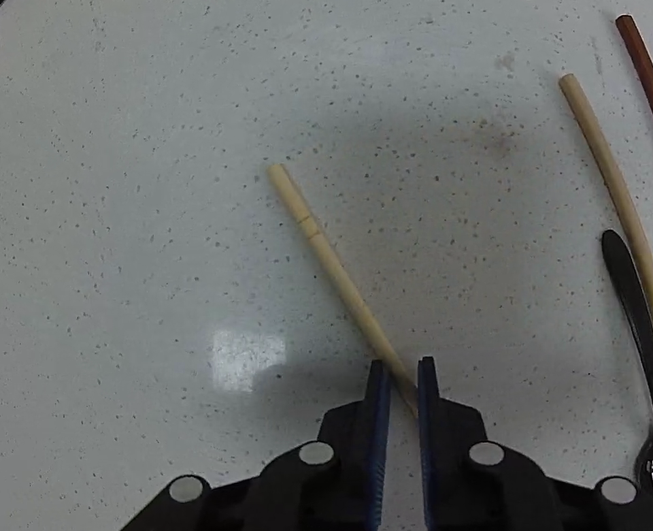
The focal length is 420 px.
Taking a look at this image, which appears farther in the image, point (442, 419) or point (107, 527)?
point (107, 527)

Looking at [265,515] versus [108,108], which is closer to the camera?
[265,515]

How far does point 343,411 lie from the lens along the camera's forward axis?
10.1cm

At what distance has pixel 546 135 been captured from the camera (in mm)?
132

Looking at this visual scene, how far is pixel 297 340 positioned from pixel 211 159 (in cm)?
6.8

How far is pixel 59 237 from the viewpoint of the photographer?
14.3 centimetres

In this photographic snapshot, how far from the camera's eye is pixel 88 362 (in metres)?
0.141

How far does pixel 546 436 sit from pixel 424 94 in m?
0.132

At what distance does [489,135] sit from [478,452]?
10.6cm

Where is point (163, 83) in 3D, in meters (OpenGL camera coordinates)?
(-0.065, 0.068, -0.142)

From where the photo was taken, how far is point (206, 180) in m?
0.139

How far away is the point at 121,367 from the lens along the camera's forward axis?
0.140 metres

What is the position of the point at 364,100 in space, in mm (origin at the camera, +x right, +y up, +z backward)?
(11, 57, -137)

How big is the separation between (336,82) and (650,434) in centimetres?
18.9

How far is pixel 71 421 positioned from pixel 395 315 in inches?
5.48

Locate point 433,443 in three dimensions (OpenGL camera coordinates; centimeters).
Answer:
(2.2, -3.9, -8.4)

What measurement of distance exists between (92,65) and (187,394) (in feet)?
0.457

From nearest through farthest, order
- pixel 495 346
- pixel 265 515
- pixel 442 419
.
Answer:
pixel 265 515
pixel 442 419
pixel 495 346

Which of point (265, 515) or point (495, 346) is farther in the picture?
point (495, 346)

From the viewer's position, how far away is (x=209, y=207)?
0.139 m

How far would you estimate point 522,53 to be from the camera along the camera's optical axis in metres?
0.133

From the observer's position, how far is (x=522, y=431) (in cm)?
13.0

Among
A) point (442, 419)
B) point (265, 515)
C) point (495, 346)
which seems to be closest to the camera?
point (265, 515)
